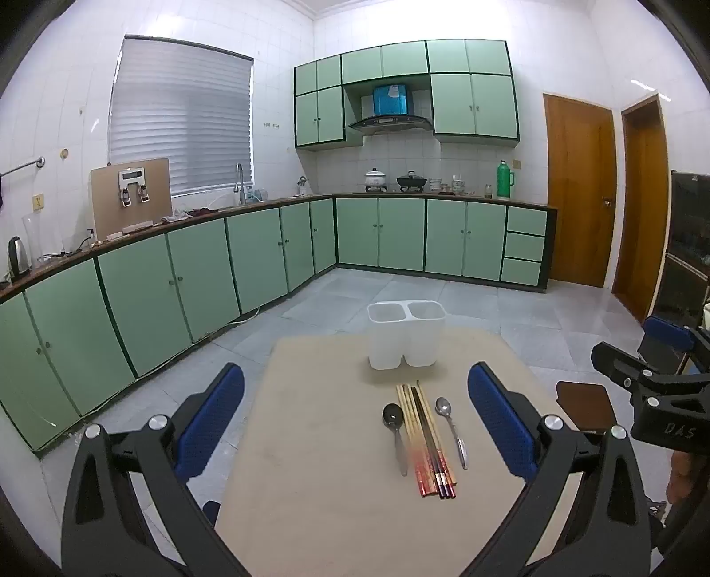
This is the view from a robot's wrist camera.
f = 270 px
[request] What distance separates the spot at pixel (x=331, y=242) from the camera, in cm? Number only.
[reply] 276
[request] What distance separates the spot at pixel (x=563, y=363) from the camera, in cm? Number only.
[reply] 118
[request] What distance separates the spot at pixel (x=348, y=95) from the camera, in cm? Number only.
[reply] 238
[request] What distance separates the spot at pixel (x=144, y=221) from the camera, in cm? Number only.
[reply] 118
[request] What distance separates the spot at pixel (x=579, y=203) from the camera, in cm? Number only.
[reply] 202
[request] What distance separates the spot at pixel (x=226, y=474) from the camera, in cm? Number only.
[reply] 72
